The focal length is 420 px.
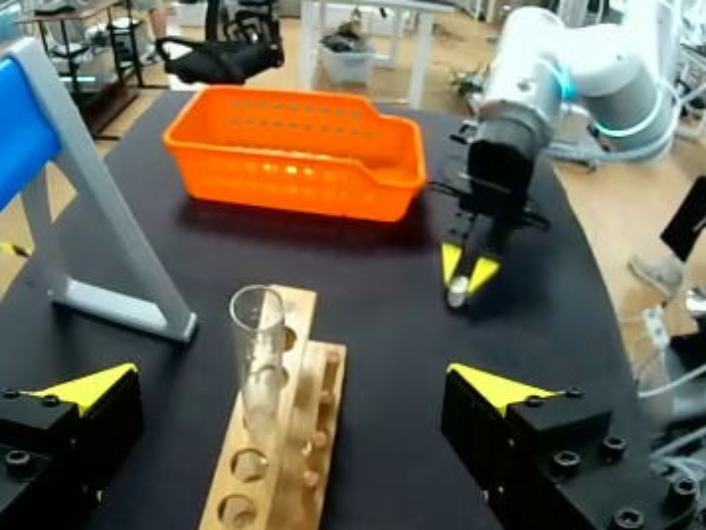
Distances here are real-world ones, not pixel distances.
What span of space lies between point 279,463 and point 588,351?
0.34 metres

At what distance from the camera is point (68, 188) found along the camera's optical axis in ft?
5.12

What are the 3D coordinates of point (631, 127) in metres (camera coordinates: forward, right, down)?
(0.400, 0.339, -0.147)

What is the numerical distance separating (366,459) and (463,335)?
15.6cm

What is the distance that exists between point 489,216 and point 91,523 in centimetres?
46.2

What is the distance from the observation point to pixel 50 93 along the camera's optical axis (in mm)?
185

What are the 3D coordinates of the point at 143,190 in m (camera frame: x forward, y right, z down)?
(0.484, -0.267, -0.092)

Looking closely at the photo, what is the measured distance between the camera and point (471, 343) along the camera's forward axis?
1.299 feet

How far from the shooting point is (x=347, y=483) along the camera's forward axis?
29.6 centimetres

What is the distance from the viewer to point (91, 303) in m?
0.35

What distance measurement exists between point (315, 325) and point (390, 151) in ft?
0.92

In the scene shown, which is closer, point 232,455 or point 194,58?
point 232,455

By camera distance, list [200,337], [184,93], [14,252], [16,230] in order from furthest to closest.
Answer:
[16,230]
[14,252]
[184,93]
[200,337]

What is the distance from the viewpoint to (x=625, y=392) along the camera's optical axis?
36.5 cm

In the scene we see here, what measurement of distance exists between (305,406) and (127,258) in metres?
0.17

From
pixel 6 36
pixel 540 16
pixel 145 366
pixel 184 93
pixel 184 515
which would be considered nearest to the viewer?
pixel 184 515

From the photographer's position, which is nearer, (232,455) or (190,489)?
(232,455)

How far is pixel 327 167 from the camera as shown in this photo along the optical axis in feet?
1.40

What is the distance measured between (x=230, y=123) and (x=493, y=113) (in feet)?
1.14

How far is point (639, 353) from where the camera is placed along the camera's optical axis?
1310mm

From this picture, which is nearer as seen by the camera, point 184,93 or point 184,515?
point 184,515

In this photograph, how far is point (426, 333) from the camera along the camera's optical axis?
39.9 cm

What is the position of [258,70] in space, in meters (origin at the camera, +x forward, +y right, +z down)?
(1.649, -0.396, -0.844)
